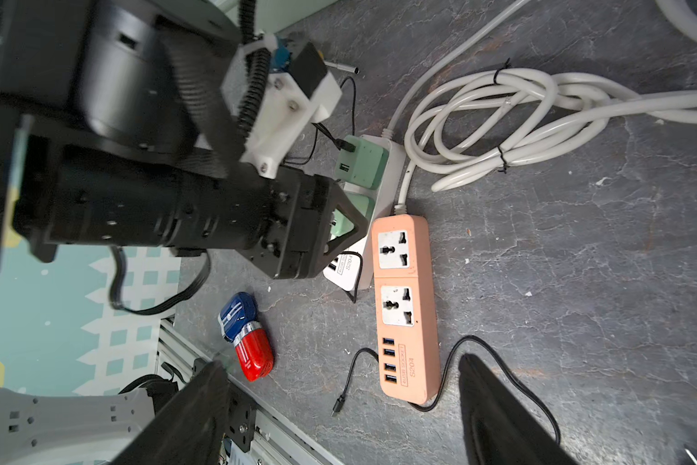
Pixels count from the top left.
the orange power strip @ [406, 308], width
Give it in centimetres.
5.6cm.
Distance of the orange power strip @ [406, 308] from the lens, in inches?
11.2in.
